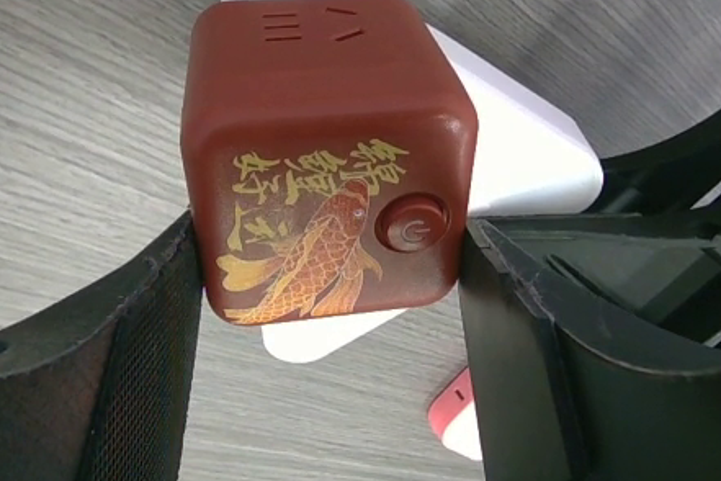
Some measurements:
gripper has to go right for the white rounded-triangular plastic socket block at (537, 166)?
Yes.
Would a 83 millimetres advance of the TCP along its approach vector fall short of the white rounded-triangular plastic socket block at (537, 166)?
No.
